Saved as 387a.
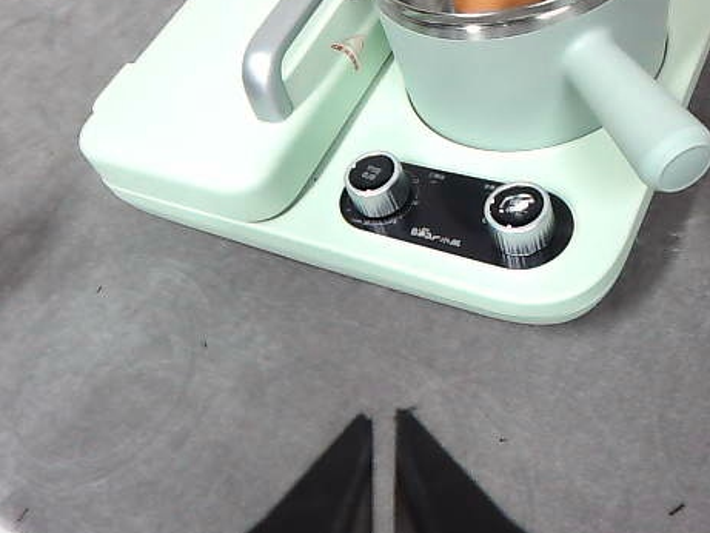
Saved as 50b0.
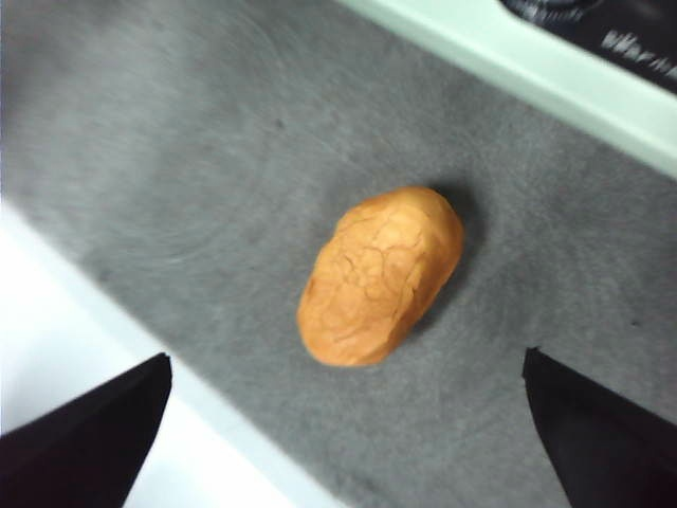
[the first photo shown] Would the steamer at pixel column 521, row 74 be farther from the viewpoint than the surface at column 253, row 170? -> No
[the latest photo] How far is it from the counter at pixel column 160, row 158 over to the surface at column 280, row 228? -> Somewhere around 0.092m.
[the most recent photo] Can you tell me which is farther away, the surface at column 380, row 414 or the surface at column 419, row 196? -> That's the surface at column 380, row 414.
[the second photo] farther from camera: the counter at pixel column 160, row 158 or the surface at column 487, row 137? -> The counter at pixel column 160, row 158 is the farther one.
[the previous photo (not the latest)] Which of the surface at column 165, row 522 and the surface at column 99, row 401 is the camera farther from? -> It would be the surface at column 99, row 401.
